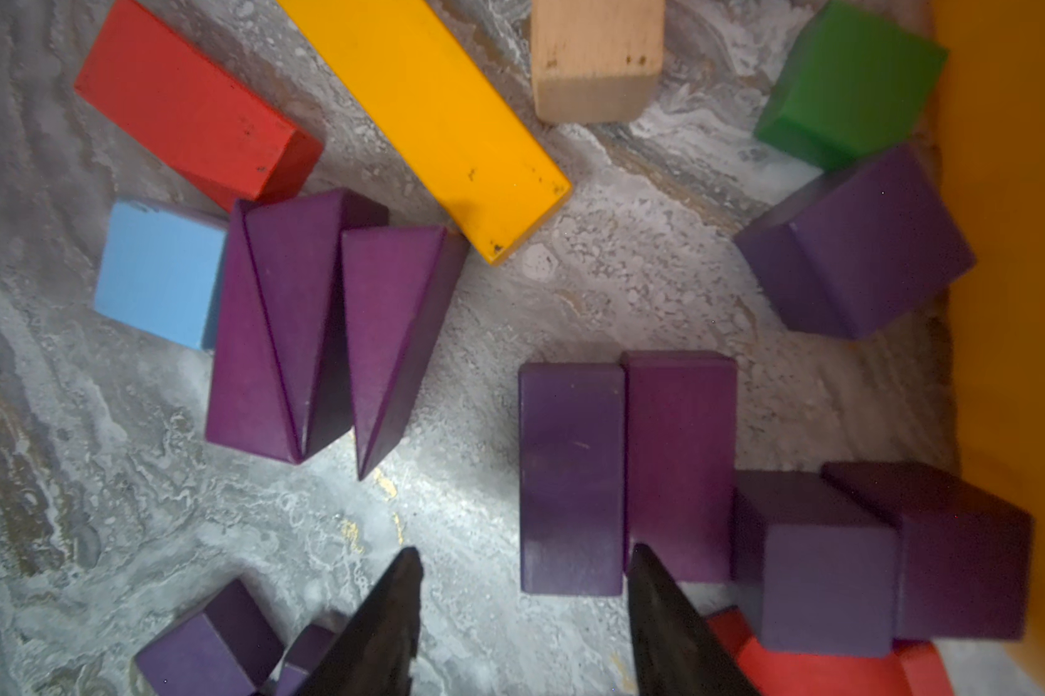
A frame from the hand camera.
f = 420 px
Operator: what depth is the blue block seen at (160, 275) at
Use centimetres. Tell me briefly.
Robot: Along the camera's viewing axis, the blue block seen at (160, 275) is 10.5 centimetres out.
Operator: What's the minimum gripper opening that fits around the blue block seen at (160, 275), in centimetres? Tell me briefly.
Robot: To grasp the blue block seen at (160, 275), the gripper must open about 3.1 centimetres.
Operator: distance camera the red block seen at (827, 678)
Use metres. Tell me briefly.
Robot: The camera is separated from the red block seen at (827, 678) by 0.113 metres.
